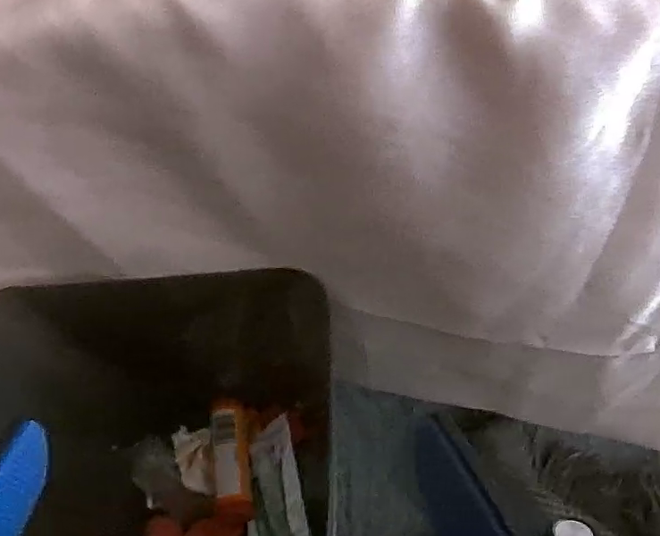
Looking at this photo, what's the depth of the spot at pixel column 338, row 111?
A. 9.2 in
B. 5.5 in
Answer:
B
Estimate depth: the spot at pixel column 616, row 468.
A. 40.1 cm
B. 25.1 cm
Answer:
A
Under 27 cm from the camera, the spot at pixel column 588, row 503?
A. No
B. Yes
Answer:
A
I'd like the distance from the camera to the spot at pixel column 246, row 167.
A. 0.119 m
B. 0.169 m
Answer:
B
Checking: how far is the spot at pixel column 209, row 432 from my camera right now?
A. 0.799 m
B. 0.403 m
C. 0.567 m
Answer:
B
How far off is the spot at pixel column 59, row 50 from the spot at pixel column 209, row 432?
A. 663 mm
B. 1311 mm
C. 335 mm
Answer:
C
